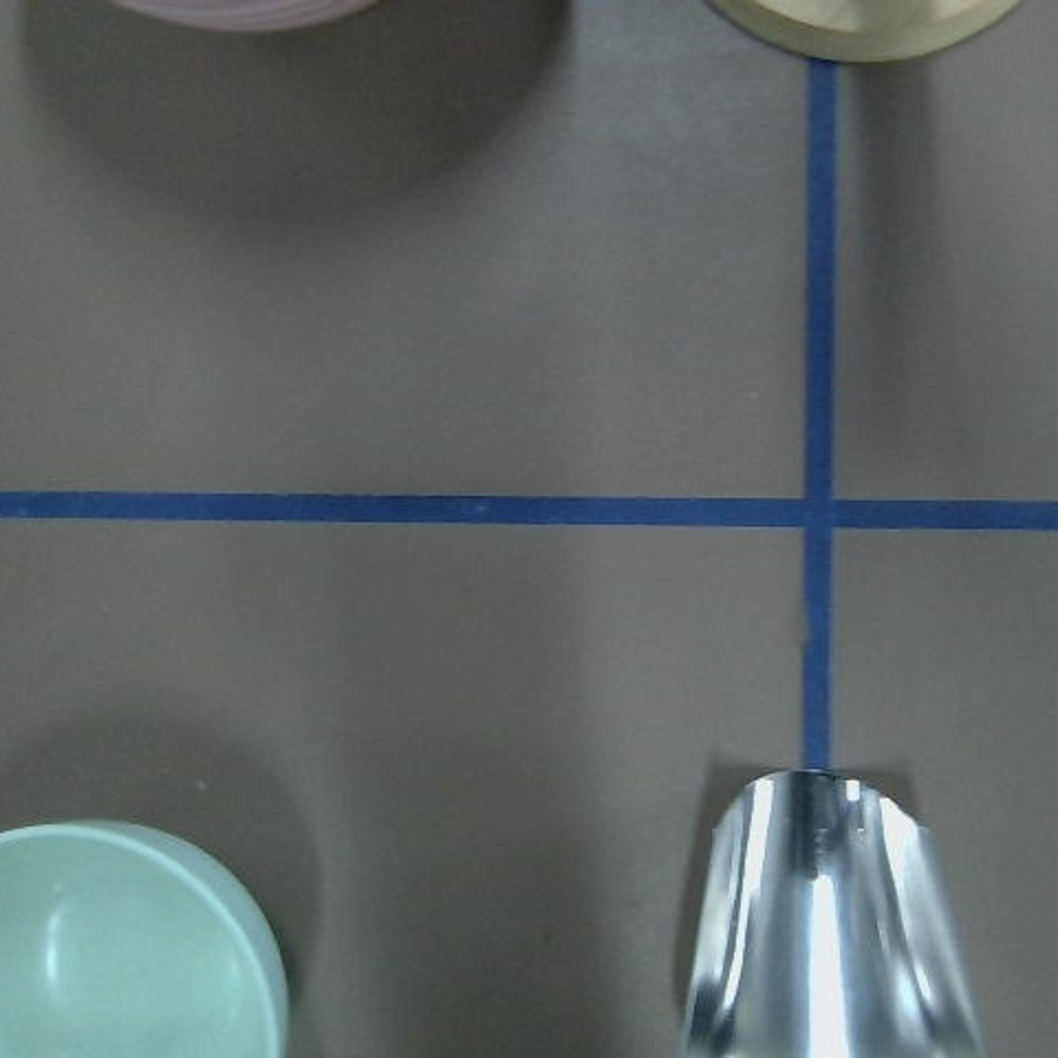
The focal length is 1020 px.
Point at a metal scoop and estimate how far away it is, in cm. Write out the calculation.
Position in the image: (827, 942)
Endpoints: (702, 914), (946, 914)
Span in pixels = 946 - 702 = 244 px
Actual span: about 8.2 cm
Depth = focal length * actual span / span in pixels = 1020 * 8.2 / 244 = 34.3 cm
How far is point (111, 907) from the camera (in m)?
0.367
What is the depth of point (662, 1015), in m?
0.361
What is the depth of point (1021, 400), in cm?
35.2
